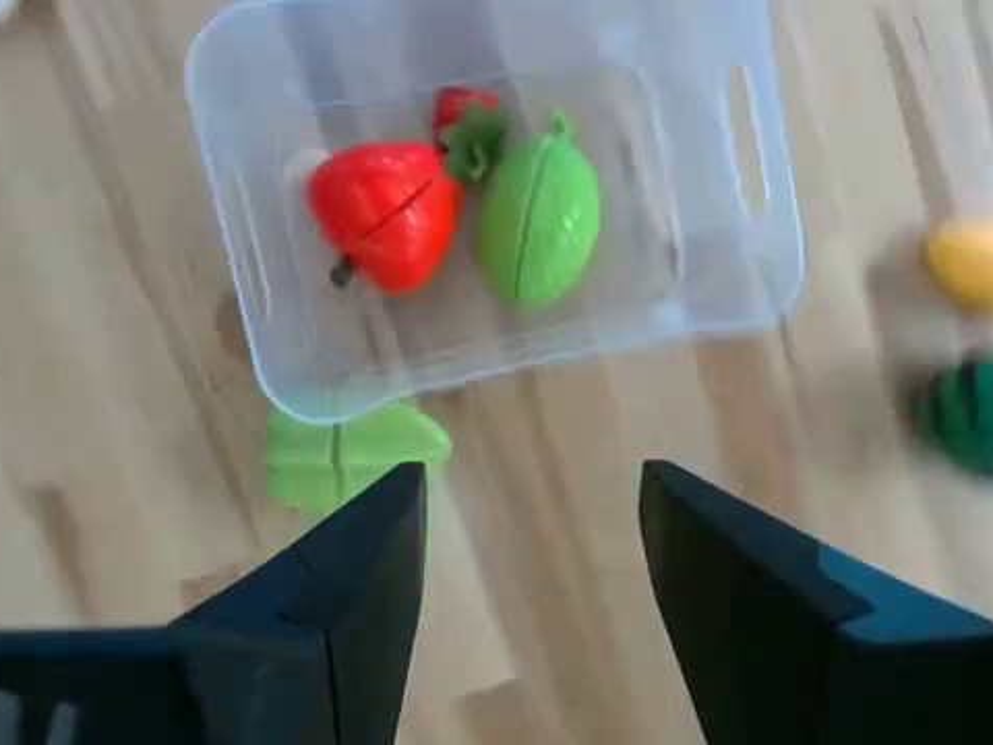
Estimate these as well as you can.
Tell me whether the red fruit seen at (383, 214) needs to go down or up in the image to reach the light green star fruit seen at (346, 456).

down

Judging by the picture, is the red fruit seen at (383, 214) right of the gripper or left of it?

left

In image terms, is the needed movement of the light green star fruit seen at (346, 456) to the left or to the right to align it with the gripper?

right

